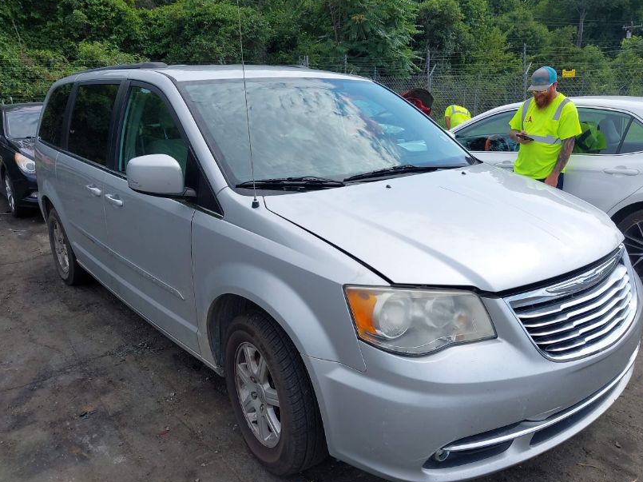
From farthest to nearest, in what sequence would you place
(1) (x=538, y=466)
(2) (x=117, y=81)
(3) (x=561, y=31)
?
(3) (x=561, y=31) → (2) (x=117, y=81) → (1) (x=538, y=466)

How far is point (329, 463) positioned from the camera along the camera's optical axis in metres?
2.61

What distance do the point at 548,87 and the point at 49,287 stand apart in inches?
187

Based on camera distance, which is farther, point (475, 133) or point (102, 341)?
point (475, 133)

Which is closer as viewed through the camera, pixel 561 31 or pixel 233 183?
pixel 233 183

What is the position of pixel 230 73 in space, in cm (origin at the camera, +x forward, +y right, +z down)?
(324, -54, -100)

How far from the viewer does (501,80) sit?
13.1 m

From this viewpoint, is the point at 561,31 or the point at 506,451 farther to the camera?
the point at 561,31

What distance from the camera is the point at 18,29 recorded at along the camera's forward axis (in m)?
21.2

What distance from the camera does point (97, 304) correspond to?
4.58 metres

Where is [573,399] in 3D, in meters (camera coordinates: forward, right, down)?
(2.07, 0.96, 0.60)

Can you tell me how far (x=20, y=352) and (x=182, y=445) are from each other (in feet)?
5.84

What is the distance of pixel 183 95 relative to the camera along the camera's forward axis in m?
2.91

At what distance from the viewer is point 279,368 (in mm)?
2187

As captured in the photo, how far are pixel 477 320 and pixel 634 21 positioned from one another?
70.8m

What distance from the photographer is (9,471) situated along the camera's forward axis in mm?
2612

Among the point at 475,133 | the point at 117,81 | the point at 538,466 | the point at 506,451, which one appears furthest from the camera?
the point at 475,133

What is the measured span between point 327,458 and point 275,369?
70 centimetres

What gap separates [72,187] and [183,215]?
6.00 ft

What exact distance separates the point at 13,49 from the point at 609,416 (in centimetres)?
2168

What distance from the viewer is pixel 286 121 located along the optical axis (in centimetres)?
293

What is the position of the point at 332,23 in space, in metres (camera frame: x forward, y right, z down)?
(19.27, 0.39, -7.68)

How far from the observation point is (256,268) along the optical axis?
2.29 meters
